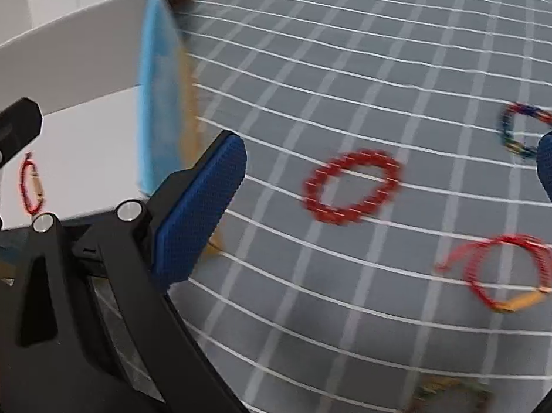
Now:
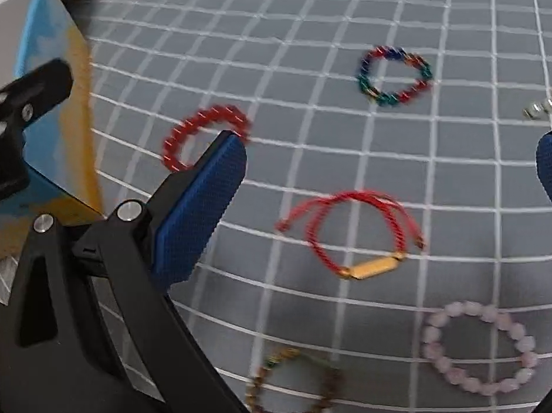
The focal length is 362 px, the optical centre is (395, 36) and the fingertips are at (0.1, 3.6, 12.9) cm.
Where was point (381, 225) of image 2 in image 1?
[530, 264]
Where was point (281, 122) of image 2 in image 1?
[434, 170]
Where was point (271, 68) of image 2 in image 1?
[416, 115]
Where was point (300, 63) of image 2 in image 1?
[443, 112]
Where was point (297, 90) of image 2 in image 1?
[445, 139]
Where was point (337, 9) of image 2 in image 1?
[469, 61]
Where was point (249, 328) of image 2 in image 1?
[403, 364]
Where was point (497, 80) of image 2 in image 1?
out of view
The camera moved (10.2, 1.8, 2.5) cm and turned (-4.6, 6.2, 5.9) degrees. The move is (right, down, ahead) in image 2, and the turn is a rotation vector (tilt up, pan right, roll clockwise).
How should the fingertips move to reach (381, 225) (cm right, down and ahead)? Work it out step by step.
Same point in image 1: (530, 264)
Lens distortion: too large to triangulate
Estimated depth ~ 22.0 cm
Right of the camera ~ -0.9 cm
Down from the camera ~ 12.8 cm
Offset = (right, down, depth) - fingertips = (-0.9, 12.8, 22.0) - (0.1, 3.6, 12.9) = (-1.0, 9.2, 9.1) cm
Is that point where the fingertips would close? no
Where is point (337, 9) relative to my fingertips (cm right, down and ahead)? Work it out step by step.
Same point in image 1: (469, 61)
Lens distortion: small
Without the rotation = (469, 61) rotated by (4.6, -6.2, -5.9) degrees = (430, 26)
Shift in x = 430 - 337 = 93 px
Pixels from centre = 430 - 395 = 35 px
Depth = (focal length * move right - pixels from centre * move ahead) / shift = (362 * 10.2 - 35 * 2.5) / 93 = (3692.4 - 87.5) / 93 = 3604.9 / 93 = 38.8 cm
Right of the camera = (x - centre x) * depth / focal length = (337 - 395) * 38.8 / 362 = -6.2 cm
Down from the camera = (y - centre y) * depth / focal length = (9 - 36) * 38.8 / 362 = -2.9 cm
Offset = (right, down, depth) - fingertips = (-6.2, -2.9, 38.8) - (0.1, 3.6, 12.9) = (-6.3, -6.5, 25.9) cm
Is that point where the fingertips would close? no
